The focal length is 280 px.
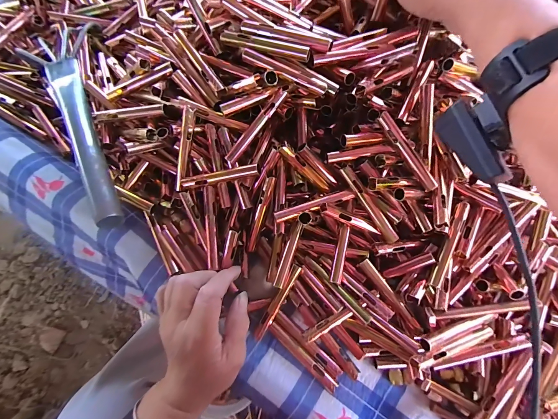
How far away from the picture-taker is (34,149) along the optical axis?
32.7 centimetres

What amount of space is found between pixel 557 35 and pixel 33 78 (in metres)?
0.544

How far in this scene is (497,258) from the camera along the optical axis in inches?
10.65

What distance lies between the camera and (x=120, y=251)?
0.965 feet

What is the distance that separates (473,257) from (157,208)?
320mm

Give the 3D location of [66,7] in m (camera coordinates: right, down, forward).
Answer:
(-0.287, -0.273, 0.378)

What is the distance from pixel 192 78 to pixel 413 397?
37.8 centimetres

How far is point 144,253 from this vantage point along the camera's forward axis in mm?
293

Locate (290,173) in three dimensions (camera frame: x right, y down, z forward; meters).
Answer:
(0.011, -0.036, 0.279)

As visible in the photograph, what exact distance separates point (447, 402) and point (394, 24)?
0.392 metres

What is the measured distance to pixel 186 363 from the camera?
237 millimetres

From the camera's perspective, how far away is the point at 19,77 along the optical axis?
0.365 metres

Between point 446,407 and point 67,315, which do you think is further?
point 67,315

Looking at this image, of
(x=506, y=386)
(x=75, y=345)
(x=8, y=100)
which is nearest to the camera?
(x=506, y=386)

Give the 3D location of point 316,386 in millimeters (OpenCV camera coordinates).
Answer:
(37, 173, 273)

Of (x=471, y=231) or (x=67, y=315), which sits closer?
(x=471, y=231)

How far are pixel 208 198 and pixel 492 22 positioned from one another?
0.260 meters

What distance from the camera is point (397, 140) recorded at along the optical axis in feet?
0.847

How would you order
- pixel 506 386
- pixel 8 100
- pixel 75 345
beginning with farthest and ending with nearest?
pixel 75 345
pixel 8 100
pixel 506 386

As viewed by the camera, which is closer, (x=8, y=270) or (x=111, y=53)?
(x=111, y=53)

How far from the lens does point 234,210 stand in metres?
0.289

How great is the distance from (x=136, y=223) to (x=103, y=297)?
64.1 centimetres

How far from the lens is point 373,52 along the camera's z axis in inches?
10.74
